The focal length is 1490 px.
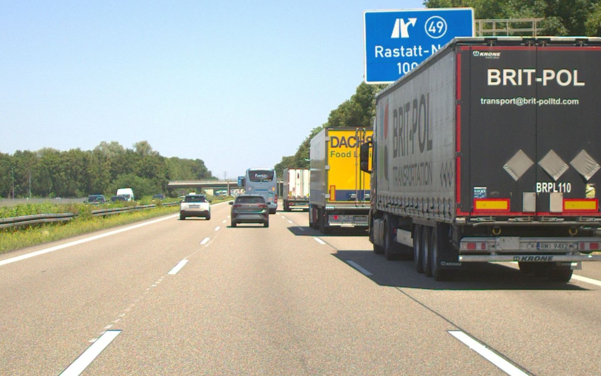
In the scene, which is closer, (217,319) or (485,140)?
(217,319)

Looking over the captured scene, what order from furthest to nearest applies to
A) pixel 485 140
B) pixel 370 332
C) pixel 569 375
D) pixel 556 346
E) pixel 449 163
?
pixel 449 163, pixel 485 140, pixel 370 332, pixel 556 346, pixel 569 375

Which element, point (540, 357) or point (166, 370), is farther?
point (540, 357)

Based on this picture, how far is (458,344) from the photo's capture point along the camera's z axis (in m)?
15.3

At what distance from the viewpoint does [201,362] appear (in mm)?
13578

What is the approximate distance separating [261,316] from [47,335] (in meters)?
3.48

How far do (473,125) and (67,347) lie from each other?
9.78 meters

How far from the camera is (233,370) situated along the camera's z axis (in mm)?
12992

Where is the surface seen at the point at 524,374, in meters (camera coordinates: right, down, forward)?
(1.92, 1.59, 12.81)

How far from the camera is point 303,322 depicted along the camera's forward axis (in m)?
17.9

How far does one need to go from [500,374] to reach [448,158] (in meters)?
13.3

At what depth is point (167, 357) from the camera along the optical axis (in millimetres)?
13952

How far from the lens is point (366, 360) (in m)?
13.8

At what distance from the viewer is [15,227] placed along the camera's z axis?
4767 cm

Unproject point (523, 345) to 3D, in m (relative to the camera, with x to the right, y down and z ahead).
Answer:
(2.27, 1.59, 15.19)

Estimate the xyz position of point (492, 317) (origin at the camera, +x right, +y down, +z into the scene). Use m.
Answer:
(2.40, 1.61, 18.73)

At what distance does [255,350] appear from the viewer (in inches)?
575

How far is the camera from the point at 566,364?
45.0ft

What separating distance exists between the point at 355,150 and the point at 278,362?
4013cm

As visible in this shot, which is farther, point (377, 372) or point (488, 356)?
point (488, 356)

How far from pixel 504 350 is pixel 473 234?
8.03 meters

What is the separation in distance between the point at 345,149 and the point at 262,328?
3629 centimetres

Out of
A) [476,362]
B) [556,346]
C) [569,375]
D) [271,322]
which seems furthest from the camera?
[271,322]
